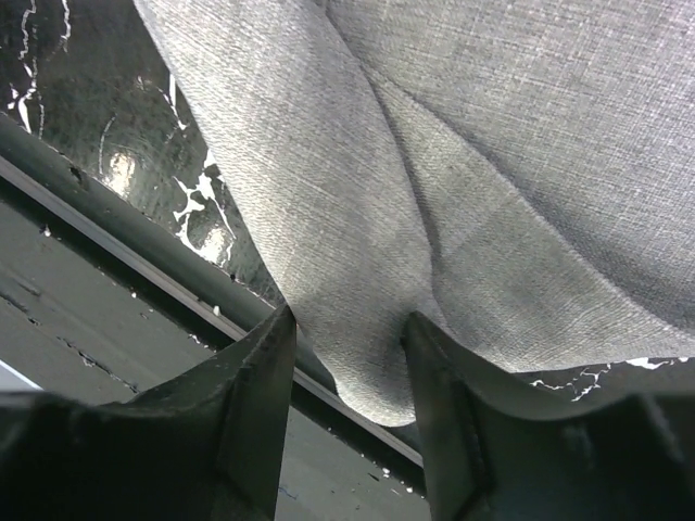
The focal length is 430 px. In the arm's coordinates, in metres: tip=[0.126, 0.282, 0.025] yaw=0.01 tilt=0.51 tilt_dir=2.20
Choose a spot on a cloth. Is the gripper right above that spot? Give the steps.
Cloth: at (474, 163)
Where the gripper would land: (346, 320)
Gap right in the picture ≈ 0.037 m
Gap up in the picture ≈ 0.054 m
Picture right, in the arm's axes = (cos(yaw), sin(yaw)) = (cos(0.01), sin(0.01)) = (1.000, 0.010)
Picture up, in the arm's axes = (-sin(yaw), cos(yaw)) = (-0.010, 1.000)
Move = gap right × picture right + gap up × picture up = 0.037 × (1.000, 0.010) + 0.054 × (-0.010, 1.000) = (0.036, 0.054) m
New position = tip + move = (0.126, 0.282) + (0.036, 0.054) = (0.162, 0.336) m
Length of the move = √(0.036² + 0.054²) = 0.065 m
Lined up (within 0.02 m)? 0.065 ≥ 0.02, so no
